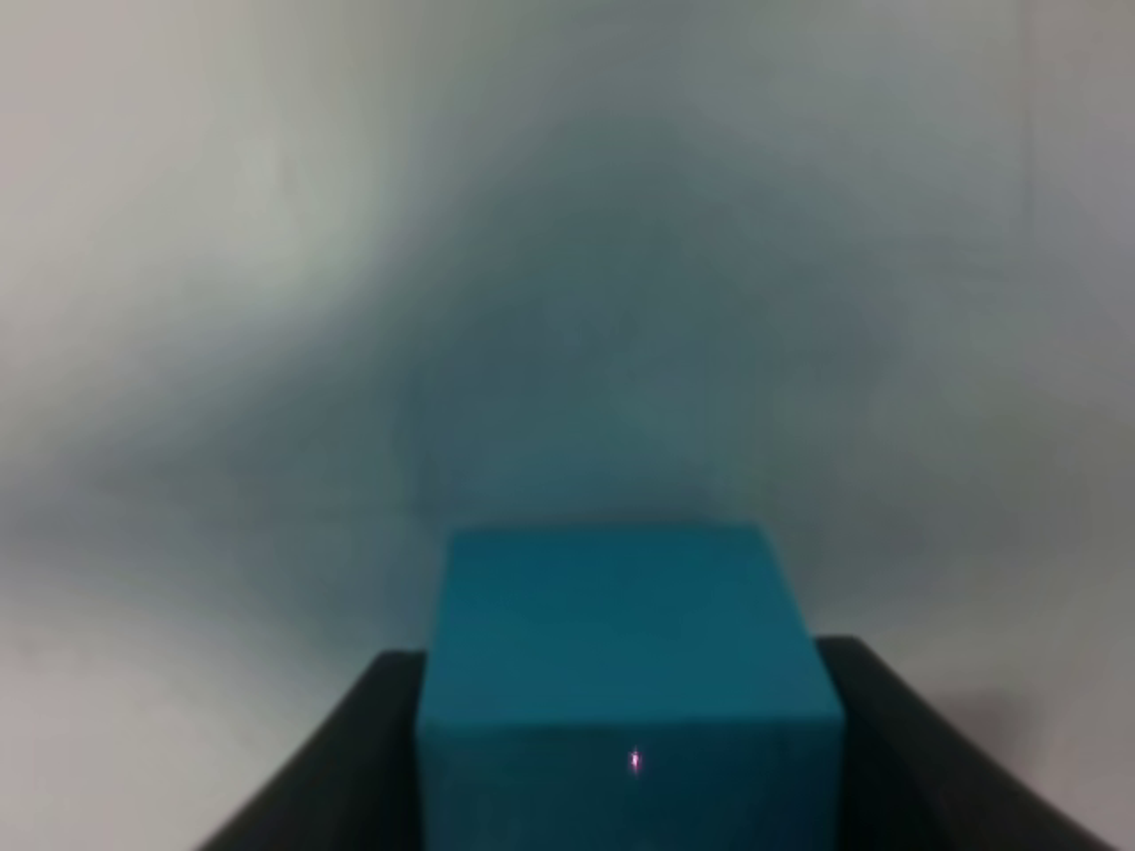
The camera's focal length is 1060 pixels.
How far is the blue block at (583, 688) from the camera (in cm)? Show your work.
Real size ≈ 4.0 cm
Opposite edges: (424, 688), (832, 688)
Size in the image = 832 − 424 = 408 px
Distance from the camera = focal length × real size ÷ size in the image = 1060 × 4.0 ÷ 408 = 10.4 cm
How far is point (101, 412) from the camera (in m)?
0.126
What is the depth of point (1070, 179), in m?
0.122
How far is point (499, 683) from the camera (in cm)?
10.6
